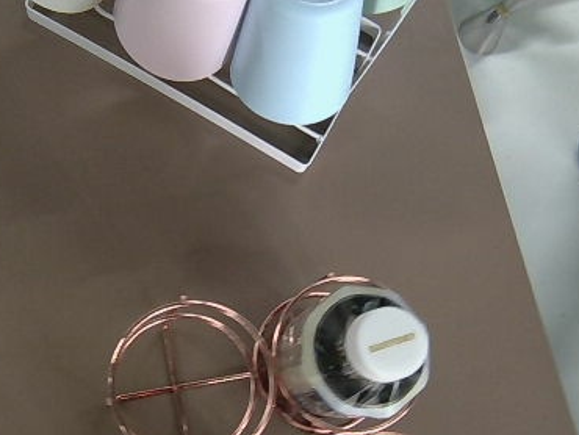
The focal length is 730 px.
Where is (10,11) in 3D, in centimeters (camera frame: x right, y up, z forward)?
(-20.0, 14.7, 52.6)

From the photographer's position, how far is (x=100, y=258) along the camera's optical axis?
0.492 metres

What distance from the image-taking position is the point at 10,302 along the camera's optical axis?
469mm

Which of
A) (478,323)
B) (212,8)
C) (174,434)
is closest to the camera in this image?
(212,8)

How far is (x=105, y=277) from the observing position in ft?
1.606

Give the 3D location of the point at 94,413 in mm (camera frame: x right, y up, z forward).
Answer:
(-128, -128, 463)

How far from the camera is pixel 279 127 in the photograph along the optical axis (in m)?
0.543

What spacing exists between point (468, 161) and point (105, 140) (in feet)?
0.912

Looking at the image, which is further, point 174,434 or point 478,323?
point 478,323

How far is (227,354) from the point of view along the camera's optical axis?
495 millimetres

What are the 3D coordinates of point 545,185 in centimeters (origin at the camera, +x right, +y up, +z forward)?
(24.3, 3.0, 71.1)

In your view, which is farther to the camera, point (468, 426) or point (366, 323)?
point (468, 426)

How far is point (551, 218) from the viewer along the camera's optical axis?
70.3 centimetres

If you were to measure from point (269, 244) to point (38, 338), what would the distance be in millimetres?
172

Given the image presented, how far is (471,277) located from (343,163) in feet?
0.426

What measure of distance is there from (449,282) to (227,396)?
189mm

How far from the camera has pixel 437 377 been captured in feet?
1.729

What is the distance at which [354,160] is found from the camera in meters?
0.559

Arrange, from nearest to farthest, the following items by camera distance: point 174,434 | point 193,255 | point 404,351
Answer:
point 404,351 → point 174,434 → point 193,255

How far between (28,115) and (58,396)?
19.7 cm

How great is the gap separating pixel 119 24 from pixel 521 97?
1.488ft

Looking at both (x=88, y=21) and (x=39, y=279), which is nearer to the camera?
(x=39, y=279)

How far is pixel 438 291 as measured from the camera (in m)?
0.546
